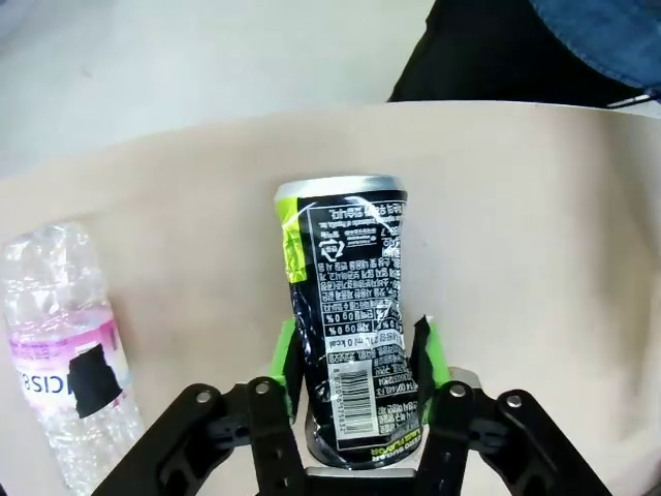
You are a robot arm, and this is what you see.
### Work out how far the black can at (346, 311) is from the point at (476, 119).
11.8 centimetres

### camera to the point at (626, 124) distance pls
17.7 centimetres

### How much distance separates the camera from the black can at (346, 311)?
12.7 centimetres

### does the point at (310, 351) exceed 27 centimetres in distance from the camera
no

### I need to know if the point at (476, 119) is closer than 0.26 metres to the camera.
yes

